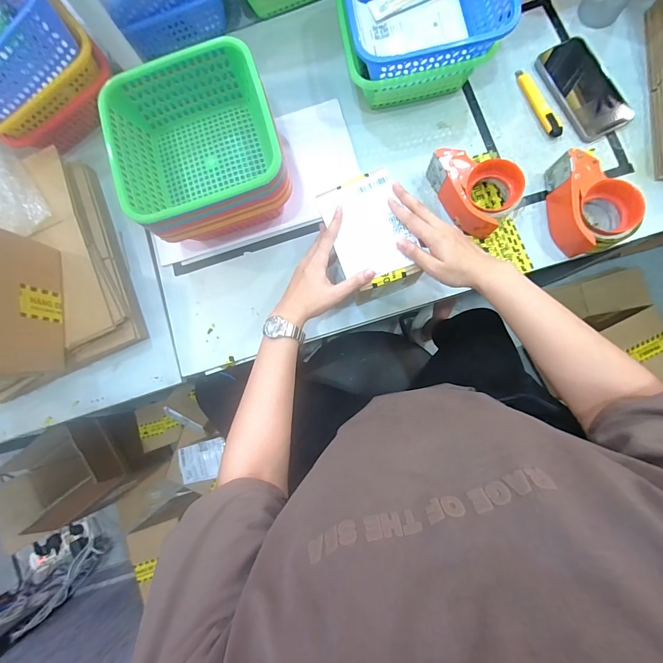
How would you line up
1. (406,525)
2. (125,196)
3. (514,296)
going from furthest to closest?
(125,196) → (514,296) → (406,525)

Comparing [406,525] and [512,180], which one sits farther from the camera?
[512,180]

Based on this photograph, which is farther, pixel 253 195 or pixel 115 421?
pixel 115 421

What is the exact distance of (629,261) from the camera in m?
1.20

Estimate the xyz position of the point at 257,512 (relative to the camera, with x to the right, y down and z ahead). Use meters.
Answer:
(-0.067, 0.163, 0.293)

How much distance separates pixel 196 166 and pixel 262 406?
1.304 ft

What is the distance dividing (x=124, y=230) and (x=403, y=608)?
68.6 cm

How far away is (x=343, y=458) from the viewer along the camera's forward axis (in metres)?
0.28

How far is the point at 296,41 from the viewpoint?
609mm

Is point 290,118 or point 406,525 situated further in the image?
point 290,118

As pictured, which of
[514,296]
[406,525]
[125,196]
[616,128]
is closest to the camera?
[406,525]

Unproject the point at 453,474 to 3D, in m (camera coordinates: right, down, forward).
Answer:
(0.084, 0.098, 0.224)

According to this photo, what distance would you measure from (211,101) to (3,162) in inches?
14.73

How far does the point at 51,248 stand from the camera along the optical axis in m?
0.51

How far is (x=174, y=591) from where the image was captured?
252mm

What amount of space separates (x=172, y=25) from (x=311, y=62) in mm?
247

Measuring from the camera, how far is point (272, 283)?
55.5 centimetres

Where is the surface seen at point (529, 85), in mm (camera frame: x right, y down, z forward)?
(326, -406, 538)

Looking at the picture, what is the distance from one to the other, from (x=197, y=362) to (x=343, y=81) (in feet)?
1.82

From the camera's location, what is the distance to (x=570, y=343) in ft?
1.12

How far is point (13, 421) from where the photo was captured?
1.850 ft

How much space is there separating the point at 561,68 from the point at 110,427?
4.879ft

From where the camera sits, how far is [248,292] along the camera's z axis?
0.55 m
